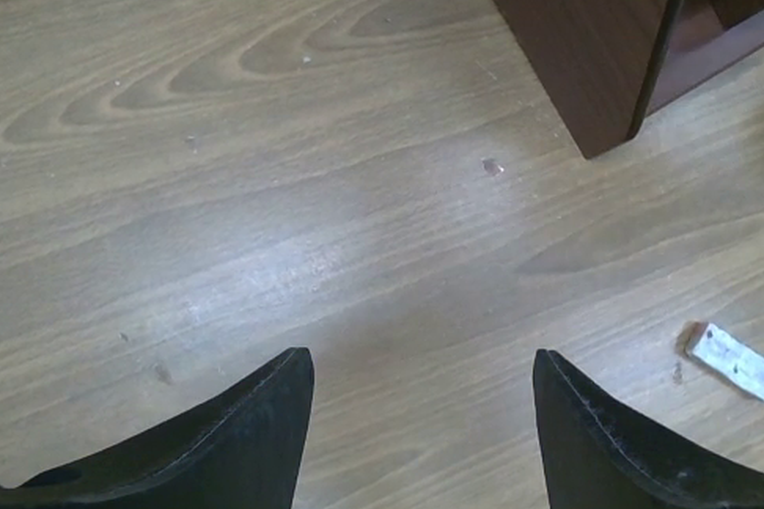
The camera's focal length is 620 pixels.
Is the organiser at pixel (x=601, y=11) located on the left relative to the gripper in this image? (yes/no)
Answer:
No.
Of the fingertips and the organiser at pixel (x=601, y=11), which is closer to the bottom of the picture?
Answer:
The fingertips are closer to the bottom edge than the organiser at pixel (x=601, y=11).
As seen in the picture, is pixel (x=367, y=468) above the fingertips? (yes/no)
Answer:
No.
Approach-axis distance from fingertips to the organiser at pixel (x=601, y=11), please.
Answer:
Roughly 169 mm ahead of the tips.
